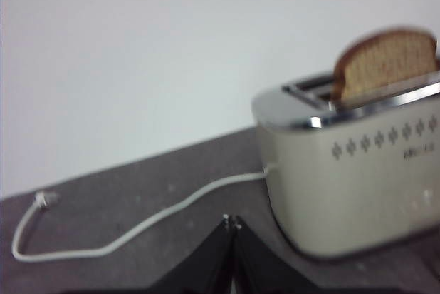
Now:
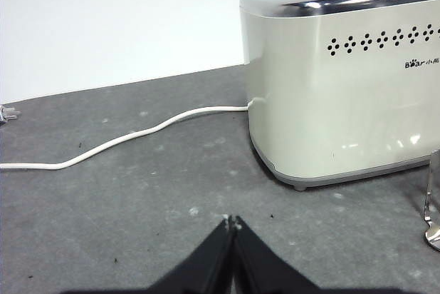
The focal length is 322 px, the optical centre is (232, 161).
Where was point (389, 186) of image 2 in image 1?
[408, 253]
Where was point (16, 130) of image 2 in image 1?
[59, 215]
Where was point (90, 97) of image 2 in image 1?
[121, 173]
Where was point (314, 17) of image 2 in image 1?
[317, 130]
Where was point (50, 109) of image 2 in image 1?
[87, 189]
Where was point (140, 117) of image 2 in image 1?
[169, 192]
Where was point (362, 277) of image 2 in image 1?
out of view
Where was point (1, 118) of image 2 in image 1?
[45, 205]
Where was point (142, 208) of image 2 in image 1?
hidden
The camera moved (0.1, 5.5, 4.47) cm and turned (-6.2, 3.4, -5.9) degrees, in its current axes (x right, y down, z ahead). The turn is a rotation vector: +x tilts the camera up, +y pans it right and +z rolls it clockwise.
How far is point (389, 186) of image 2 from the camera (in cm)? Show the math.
Same point in image 1: (408, 253)
Lens distortion: small
Without the rotation = (408, 253) rotated by (6.2, -3.4, 5.9) degrees = (372, 230)
Disparity in y = 230 - 186 = 44 px
Pixels from centre = 230 - 161 = 69 px
Depth = (focal length * move down - pixels from centre * move ahead) / disparity = (322 * 5.5 - 69 * 4.47) / 44 = (1771 - 308.43) / 44 = 1462.57 / 44 = 33.2 cm
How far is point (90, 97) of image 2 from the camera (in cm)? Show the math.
Same point in image 1: (121, 173)
Lens distortion: small
Without the rotation = (121, 173) rotated by (6.2, -3.4, 5.9) degrees = (100, 125)
Disparity in y = 125 - 97 = 28 px
Pixels from centre = 125 - 161 = -36 px
Depth = (focal length * move down - pixels from centre * move ahead) / disparity = (322 * 5.5 - (-36) * 4.47) / 28 = (1771 - (-160.92)) / 28 = 1931.92 / 28 = 69.0 cm
